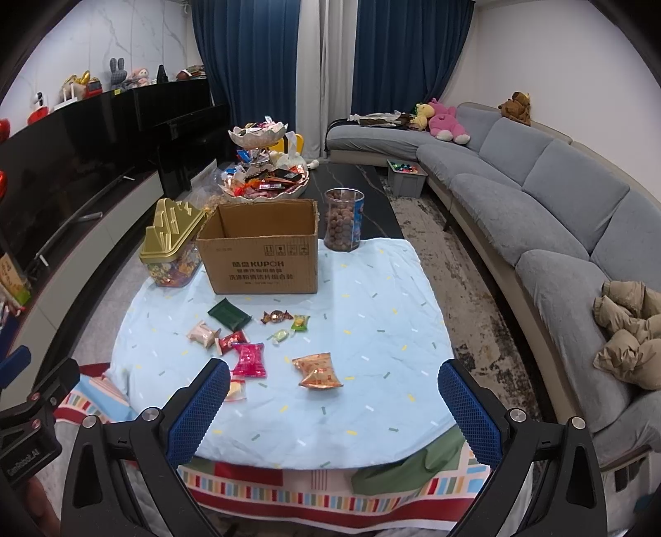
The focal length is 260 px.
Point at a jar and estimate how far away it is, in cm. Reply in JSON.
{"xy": [344, 225], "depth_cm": 60.8}
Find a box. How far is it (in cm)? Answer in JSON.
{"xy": [263, 257], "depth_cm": 46.4}
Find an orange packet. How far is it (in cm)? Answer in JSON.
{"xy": [318, 369], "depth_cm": 37.6}
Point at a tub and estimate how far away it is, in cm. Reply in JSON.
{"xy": [171, 243], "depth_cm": 49.1}
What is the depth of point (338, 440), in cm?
32.8
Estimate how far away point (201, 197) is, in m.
0.684
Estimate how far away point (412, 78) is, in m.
1.972
